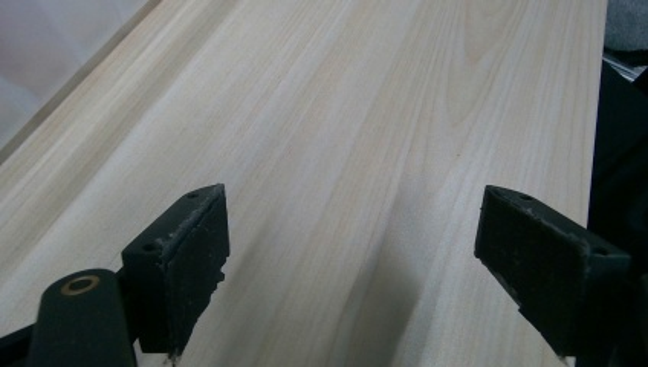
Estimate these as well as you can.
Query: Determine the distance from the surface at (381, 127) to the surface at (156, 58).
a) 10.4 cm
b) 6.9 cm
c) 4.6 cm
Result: a) 10.4 cm
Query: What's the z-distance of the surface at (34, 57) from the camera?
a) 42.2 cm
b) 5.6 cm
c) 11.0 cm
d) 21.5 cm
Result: c) 11.0 cm
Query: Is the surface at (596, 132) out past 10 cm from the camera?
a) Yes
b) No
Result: a) Yes
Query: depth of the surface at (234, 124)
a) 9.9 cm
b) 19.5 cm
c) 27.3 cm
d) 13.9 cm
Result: d) 13.9 cm
